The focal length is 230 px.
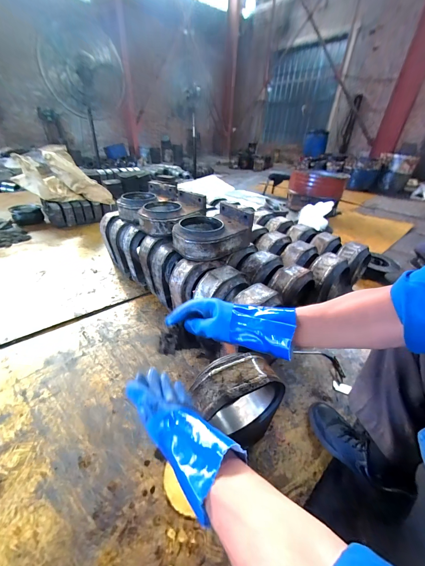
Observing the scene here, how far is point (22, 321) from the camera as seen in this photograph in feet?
3.289

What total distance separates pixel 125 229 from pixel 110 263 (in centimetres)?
38.6

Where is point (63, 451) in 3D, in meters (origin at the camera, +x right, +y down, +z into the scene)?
(-0.402, 0.457, 0.610)

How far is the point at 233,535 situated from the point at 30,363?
3.091ft

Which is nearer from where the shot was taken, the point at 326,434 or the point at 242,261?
the point at 326,434

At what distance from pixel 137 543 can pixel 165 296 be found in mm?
766

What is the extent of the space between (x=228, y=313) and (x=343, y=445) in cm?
53.9

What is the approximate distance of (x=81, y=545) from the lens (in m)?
0.475

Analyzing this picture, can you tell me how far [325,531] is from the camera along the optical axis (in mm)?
212

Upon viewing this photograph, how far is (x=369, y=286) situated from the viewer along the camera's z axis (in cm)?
149.1

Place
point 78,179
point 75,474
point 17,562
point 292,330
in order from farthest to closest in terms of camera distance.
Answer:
1. point 78,179
2. point 75,474
3. point 17,562
4. point 292,330

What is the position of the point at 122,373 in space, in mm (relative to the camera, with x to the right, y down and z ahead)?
(-326, 328, 820)

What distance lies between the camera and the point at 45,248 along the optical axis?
1.705 meters

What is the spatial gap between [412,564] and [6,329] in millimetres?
1454

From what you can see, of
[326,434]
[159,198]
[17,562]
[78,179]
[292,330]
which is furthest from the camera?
[78,179]

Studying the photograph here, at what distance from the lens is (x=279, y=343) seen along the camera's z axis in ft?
1.166

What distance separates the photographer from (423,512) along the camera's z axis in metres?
0.530

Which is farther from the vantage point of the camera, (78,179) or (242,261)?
(78,179)

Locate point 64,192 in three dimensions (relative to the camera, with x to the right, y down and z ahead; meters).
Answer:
(-1.377, -0.841, 2.100)

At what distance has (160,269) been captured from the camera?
978 mm

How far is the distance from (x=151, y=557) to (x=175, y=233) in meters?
0.889

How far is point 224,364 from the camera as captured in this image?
0.498 meters

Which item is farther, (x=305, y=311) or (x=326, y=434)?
(x=326, y=434)
